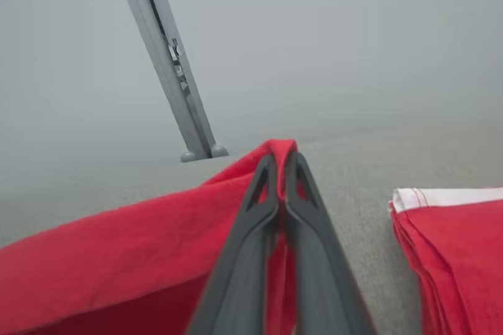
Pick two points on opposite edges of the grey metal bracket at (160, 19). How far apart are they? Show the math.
Real span ≈ 7.5 cm
Opposite edges: (138, 28), (172, 15)
Span in pixels = sqrt((172 - 138)^2 + (28 - 15)^2) = 36 px
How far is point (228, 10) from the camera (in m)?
0.597
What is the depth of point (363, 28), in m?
0.593
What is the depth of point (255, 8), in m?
0.591
